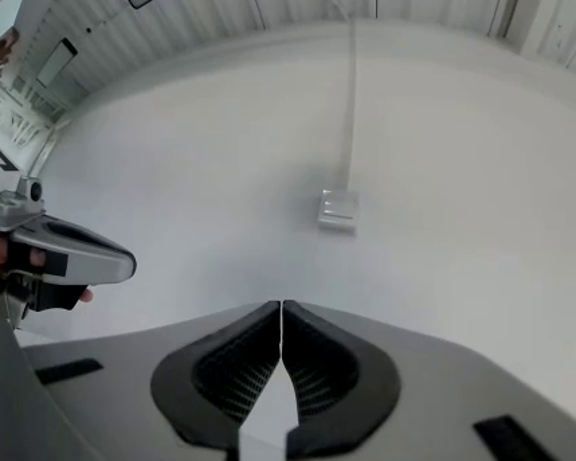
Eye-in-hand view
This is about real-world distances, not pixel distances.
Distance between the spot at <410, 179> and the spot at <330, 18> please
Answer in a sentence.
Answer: The estimated distance from the spot at <330, 18> to the spot at <410, 179> is 113.6 centimeters.
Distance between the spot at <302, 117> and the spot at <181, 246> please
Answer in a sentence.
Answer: The estimated distance from the spot at <181, 246> to the spot at <302, 117> is 55.6 centimeters.
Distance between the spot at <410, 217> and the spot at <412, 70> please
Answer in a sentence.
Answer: The estimated distance from the spot at <412, 70> to the spot at <410, 217> is 60.5 centimeters.
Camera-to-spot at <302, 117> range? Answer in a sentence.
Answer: The spot at <302, 117> lies at roughly 60.0 centimeters from the camera.
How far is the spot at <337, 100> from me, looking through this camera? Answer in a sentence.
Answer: The depth of the spot at <337, 100> is 58.9 centimeters.
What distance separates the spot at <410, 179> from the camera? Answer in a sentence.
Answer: The camera is separated from the spot at <410, 179> by 46.4 centimeters.
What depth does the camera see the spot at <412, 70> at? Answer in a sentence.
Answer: The spot at <412, 70> has a depth from the camera of 55.9 centimeters.
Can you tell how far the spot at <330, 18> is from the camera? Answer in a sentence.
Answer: The depth of the spot at <330, 18> is 79.4 centimeters.
